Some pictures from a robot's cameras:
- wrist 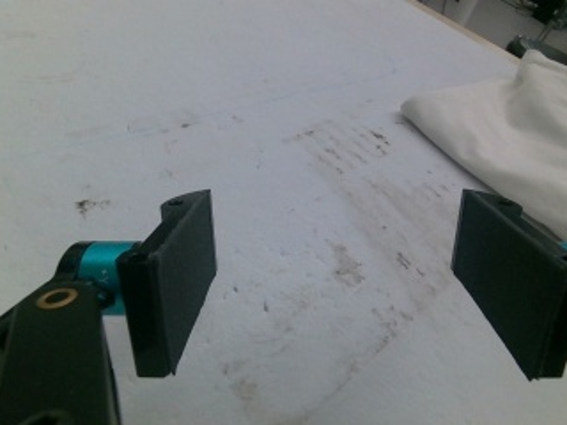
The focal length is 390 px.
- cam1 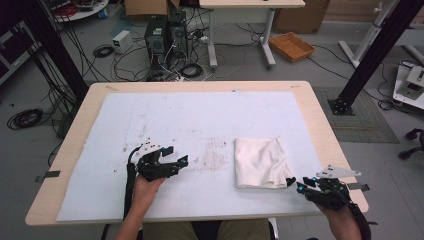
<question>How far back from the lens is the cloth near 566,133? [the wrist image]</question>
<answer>Roughly 0.280 m.</answer>
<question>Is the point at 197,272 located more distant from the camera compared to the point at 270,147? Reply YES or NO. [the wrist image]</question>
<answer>NO</answer>
